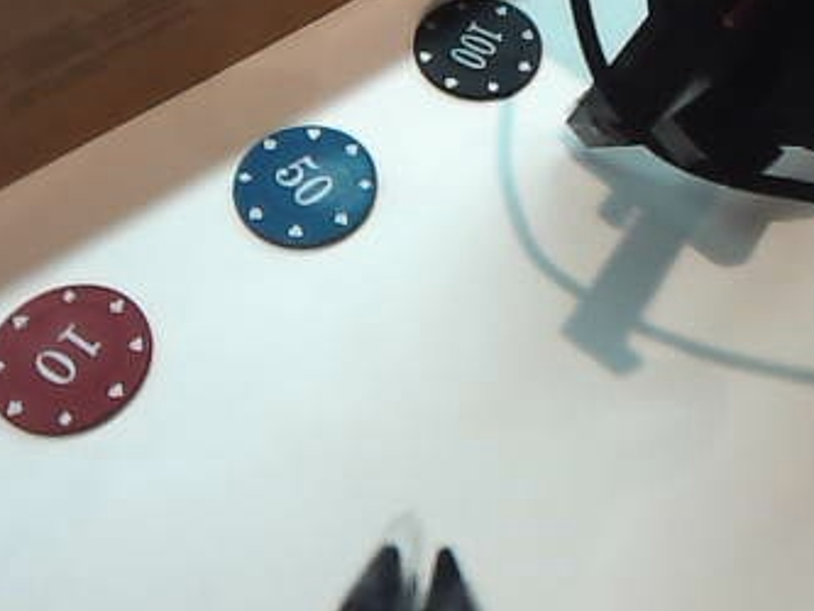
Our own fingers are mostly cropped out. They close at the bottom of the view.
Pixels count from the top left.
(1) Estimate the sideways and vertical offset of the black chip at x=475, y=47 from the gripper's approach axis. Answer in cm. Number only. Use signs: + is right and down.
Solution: -0.6, 5.5
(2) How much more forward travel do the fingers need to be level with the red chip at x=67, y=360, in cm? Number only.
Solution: 14.5
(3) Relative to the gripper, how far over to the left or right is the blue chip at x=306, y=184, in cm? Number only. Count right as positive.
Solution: -5.0
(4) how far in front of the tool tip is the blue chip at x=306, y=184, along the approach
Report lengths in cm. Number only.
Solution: 19.4
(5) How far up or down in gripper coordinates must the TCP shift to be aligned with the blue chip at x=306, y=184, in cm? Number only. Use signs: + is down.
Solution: 7.5
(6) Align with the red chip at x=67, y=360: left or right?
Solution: left
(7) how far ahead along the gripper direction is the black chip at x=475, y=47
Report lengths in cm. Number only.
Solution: 24.1
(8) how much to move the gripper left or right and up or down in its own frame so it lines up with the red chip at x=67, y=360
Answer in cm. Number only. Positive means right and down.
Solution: -10.1, 9.6
